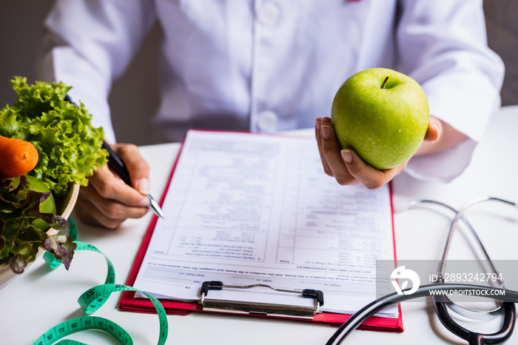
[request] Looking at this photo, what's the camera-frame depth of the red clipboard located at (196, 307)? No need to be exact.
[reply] 18 in, roughly.
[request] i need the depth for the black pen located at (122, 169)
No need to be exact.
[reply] Its depth is about 22 in.
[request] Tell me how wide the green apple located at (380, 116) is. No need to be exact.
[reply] I'd estimate 3 in.
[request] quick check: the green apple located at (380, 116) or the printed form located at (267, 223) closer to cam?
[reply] Pretty sure it's the green apple.
